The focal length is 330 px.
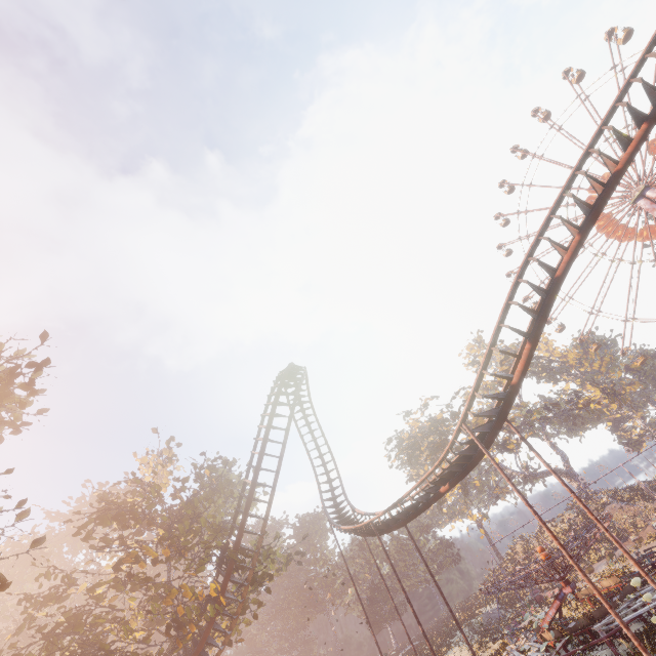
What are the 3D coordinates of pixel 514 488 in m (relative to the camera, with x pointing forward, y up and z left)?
(12.13, -5.93, -6.88)

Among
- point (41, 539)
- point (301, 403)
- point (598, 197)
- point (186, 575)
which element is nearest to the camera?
point (41, 539)

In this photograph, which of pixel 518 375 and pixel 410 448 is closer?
pixel 518 375

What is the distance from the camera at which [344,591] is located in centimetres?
6456

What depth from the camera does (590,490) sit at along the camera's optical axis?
156 ft

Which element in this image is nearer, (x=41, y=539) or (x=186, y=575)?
(x=41, y=539)

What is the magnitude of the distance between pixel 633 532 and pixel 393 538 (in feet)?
157

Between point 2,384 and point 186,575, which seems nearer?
point 2,384

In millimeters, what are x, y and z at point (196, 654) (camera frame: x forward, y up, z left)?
(18938, -18849, 7605)

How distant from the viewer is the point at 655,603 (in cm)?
1523

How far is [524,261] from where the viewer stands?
42.2ft

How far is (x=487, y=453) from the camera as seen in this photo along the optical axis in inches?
513

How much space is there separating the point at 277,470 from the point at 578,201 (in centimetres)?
2118

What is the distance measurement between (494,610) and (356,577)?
30.7 meters

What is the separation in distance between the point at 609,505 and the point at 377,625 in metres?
38.3

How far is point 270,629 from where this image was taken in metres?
76.9

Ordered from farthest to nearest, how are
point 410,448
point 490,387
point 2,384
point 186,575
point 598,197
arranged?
point 186,575, point 490,387, point 410,448, point 598,197, point 2,384

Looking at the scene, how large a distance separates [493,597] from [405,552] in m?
28.1

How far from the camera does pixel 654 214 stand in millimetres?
39812

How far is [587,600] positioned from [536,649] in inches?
279

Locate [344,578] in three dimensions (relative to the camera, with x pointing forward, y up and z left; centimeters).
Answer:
(6500, -4966, -335)

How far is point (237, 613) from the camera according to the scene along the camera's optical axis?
64.1 ft

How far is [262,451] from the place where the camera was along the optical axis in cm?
2138
